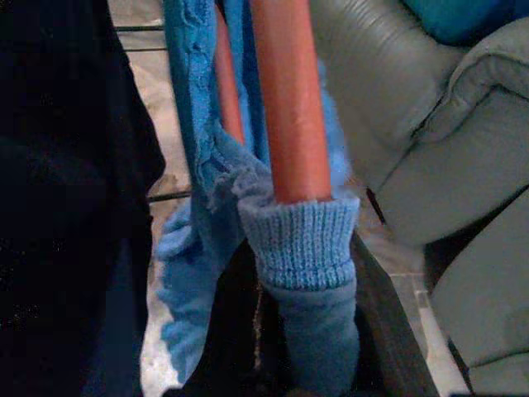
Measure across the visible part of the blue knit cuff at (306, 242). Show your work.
Real span ≈ 1.8 cm
Edge pixels: (248, 238), (349, 245)
Span in pixels = √((349 − 248)² + (245 − 238)²) = 101 px
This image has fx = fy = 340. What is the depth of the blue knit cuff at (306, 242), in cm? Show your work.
Depth = focal length × real span ÷ span in pixels = 340 × 1.8 ÷ 101 = 6.1 cm
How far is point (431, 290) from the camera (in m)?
0.76
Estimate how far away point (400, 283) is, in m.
0.75
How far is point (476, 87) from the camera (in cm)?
50.1
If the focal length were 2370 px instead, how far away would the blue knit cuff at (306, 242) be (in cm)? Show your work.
Depth = focal length × real span ÷ span in pixels = 2370 × 1.8 ÷ 101 = 42.2 cm
